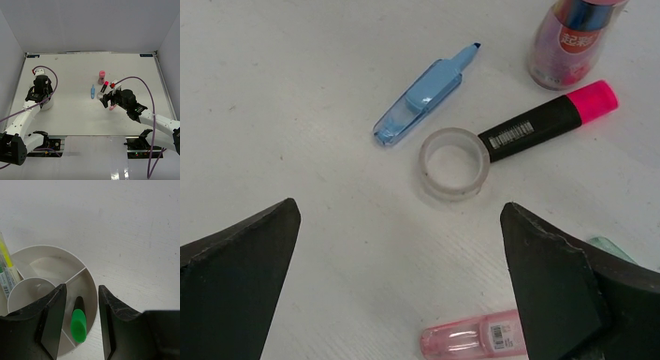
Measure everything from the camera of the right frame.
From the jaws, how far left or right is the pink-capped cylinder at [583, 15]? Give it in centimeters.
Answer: right by 10.6
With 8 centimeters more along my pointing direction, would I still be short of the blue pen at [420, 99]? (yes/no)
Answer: Yes.
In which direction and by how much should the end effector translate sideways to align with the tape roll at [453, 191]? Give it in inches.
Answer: right by 1.3
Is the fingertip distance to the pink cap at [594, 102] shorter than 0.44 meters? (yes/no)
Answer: Yes.
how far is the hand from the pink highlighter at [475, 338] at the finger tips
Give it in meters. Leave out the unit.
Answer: 0.127
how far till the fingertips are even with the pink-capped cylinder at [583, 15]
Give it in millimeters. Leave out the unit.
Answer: 126
